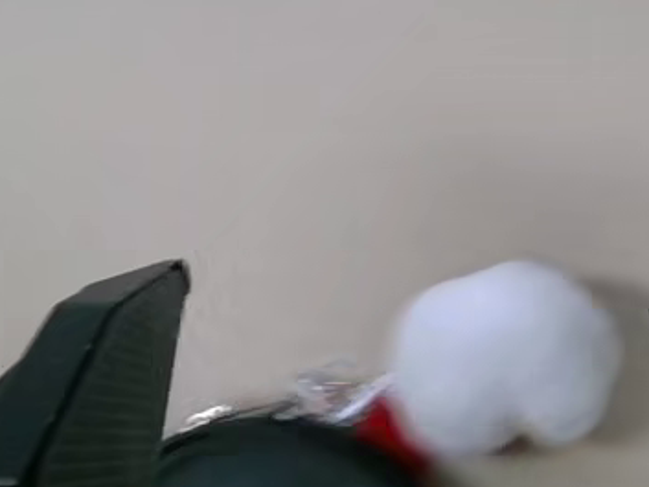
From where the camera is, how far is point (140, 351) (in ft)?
0.280

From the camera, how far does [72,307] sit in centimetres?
8.1

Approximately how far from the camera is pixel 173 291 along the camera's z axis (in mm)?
100

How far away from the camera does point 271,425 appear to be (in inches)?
9.39

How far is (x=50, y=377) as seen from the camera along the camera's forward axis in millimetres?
69

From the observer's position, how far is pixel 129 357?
8.1 cm

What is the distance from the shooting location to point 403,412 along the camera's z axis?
0.223 m

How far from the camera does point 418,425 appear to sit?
21.6 cm

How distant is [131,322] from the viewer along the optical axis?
3.25 inches
